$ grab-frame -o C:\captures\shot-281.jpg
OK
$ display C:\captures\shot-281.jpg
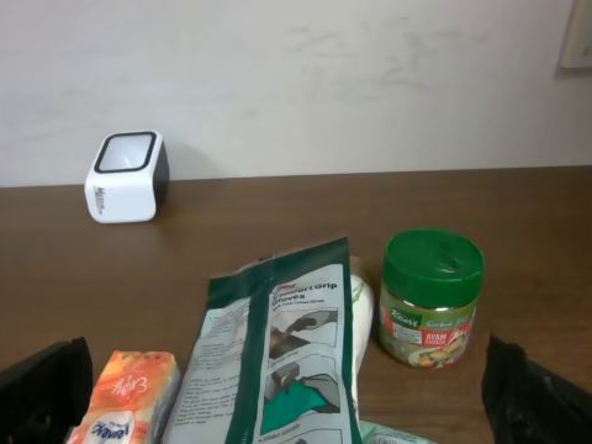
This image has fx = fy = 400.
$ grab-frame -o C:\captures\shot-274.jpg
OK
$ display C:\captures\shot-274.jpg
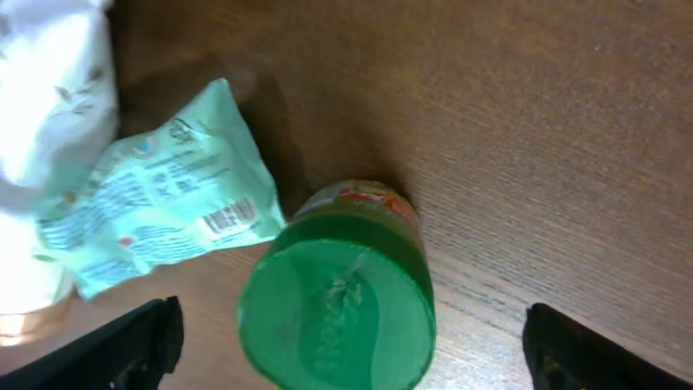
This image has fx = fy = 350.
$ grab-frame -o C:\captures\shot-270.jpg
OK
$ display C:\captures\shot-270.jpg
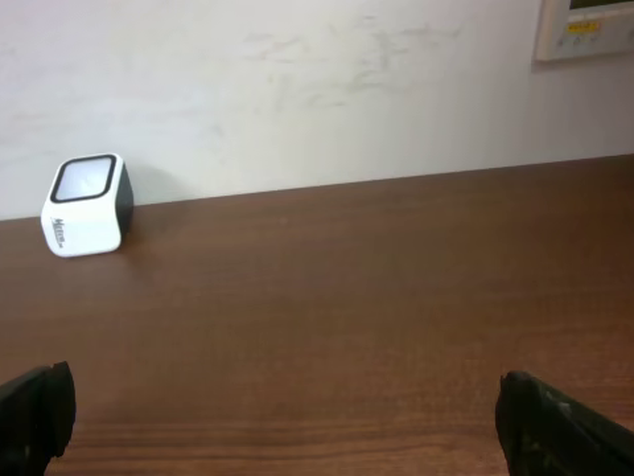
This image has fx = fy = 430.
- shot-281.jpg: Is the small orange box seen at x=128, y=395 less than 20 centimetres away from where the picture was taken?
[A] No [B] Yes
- [A]
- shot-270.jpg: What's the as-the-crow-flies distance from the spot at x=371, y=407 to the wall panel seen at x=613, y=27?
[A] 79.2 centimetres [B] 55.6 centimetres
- [B]
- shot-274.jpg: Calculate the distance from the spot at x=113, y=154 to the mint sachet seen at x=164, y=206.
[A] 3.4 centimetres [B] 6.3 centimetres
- [A]
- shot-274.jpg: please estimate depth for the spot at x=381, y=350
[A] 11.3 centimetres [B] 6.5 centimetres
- [A]
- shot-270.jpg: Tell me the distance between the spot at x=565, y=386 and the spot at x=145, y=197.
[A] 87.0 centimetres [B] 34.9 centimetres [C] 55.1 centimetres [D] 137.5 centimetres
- [C]
